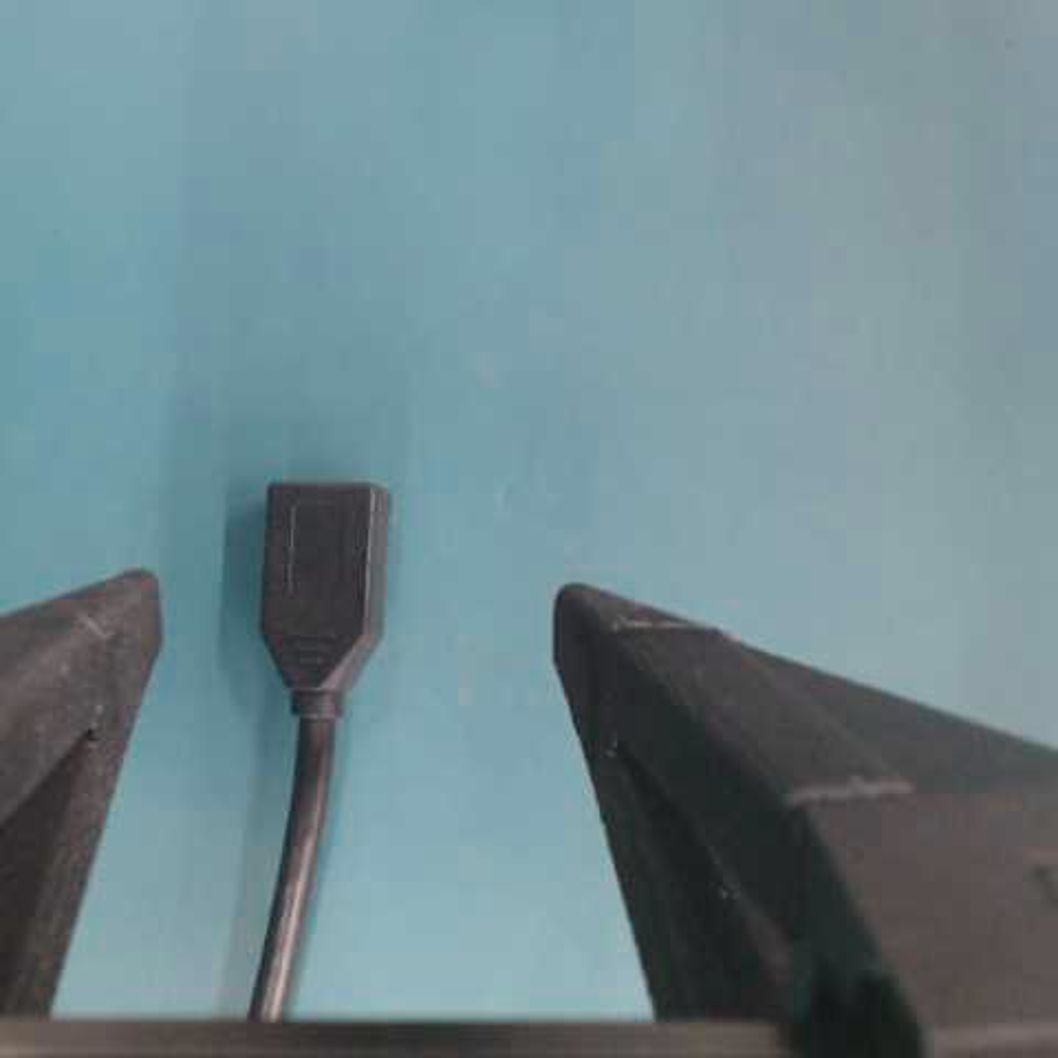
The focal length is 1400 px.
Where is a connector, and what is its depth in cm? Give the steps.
Pixel: (325, 530)
Edges: (317, 714), (329, 483)
Size in pixels = sqrt((329 - 317)^2 + (714 - 483)^2) = 231 px
True size ≈ 3.5 cm
Depth = focal length * true size / size in pixels = 1400 * 3.5 / 231 = 21.2 cm
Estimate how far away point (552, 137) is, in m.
0.223
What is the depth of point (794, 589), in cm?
21.8
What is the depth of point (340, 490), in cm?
21.0
